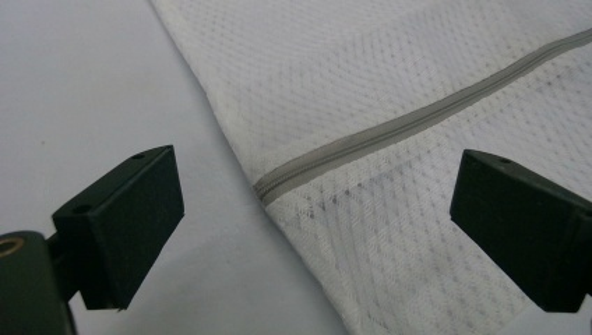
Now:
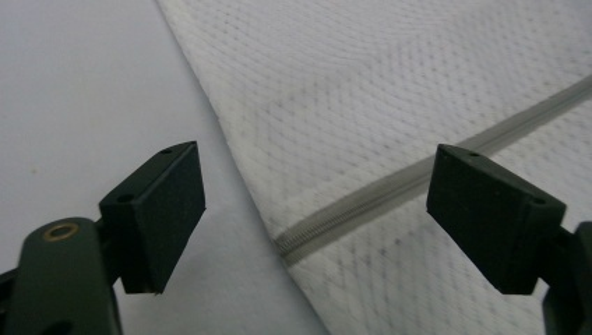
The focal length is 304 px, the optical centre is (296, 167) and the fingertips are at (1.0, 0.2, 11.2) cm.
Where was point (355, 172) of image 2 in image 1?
[323, 132]
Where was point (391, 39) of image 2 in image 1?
[356, 33]
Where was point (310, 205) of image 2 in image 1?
[284, 156]
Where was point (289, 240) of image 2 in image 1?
[266, 183]
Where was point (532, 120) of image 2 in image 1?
[476, 93]
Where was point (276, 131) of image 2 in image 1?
[256, 104]
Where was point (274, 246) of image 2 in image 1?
[253, 192]
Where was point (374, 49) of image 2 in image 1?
[341, 40]
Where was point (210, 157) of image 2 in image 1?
[200, 129]
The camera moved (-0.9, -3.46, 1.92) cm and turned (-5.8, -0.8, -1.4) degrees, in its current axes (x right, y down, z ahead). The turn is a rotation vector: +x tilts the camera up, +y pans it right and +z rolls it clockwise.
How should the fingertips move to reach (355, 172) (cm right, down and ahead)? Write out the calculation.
Match in image 1: (323, 132)
Lens distortion: small
With the camera's turn undone = (323, 132) rotated by (5.8, 0.8, 1.4) degrees = (329, 101)
Disparity in y = 101 - 172 = -71 px
Pixels from centre = 101 - 167 = -66 px
Depth = (focal length * move down - pixels from centre * move ahead) / disparity = (304 * (-3.46) - (-66) * 1.92) / (-71) = (-1051.84 - (-126.72)) / (-71) = -925.12 / (-71) = 13.0 cm
Right of the camera = (x - centre x) * depth / focal length = (355 - 296) * 13.0 / 304 = 2.5 cm
Down from the camera = (y - centre y) * depth / focal length = (172 - 167) * 13.0 / 304 = 0.2 cm
From the fingertips = (right, down, depth) - fingertips = (2.5, 0.2, 13.0) - (1.0, 0.2, 11.2) = (1.5, 0.0, 1.8) cm
Is that point where the fingertips would close? no
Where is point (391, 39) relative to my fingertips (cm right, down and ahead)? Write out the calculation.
Match in image 1: (356, 33)
Lens distortion: small
With the camera's turn undone = (356, 33) rotated by (5.8, 0.8, 1.4) degrees = (368, -4)
Disparity in y = -4 - 39 = -43 px
Pixels from centre = -4 - 167 = -171 px
Depth = (focal length * move down - pixels from centre * move ahead) / disparity = (304 * (-3.46) - (-171) * 1.92) / (-43) = (-1051.84 - (-328.32)) / (-43) = -723.52 / (-43) = 16.8 cm
Right of the camera = (x - centre x) * depth / focal length = (391 - 296) * 16.8 / 304 = 5.2 cm
Down from the camera = (y - centre y) * depth / focal length = (39 - 167) * 16.8 / 304 = -7.1 cm
From the fingertips = (right, down, depth) - fingertips = (5.2, -7.1, 16.8) - (1.0, 0.2, 11.2) = (4.2, -7.3, 5.6) cm
Is that point where the fingertips would close? no
